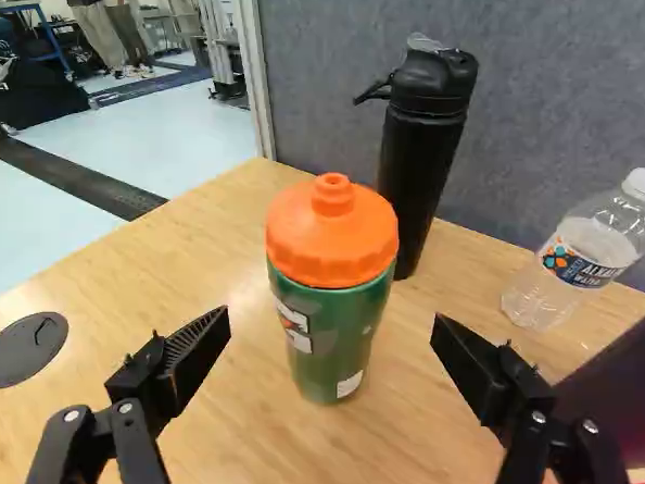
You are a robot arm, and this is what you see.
<question>I'm wondering how far pixel <432, 33> is from pixel <64, 67>. Report lengths in cm.</question>
<answer>~568.8 cm.</answer>
<question>Hey, which is nearer the camera, pixel <249, 469> or pixel <548, 255>?</question>
<answer>Pixel <249, 469>.</answer>
<question>Let me know the depth of pixel <64, 67>. Report lengths in cm.</question>
<answer>~386.3 cm.</answer>
<question>Depth check: which is nearer the camera, pixel <159, 453> or pixel <159, 144>?</question>
<answer>Pixel <159, 453>.</answer>
<question>depth from camera for pixel <578, 128>
Report lengths in cm.</question>
<answer>~31.3 cm.</answer>
<question>I'd like the distance from the camera to pixel <432, 33>. Report lengths in cm.</question>
<answer>~34.6 cm.</answer>
<question>From pixel <159, 144>, how far is pixel <249, 469>, in cm?</question>
<answer>~281.4 cm.</answer>
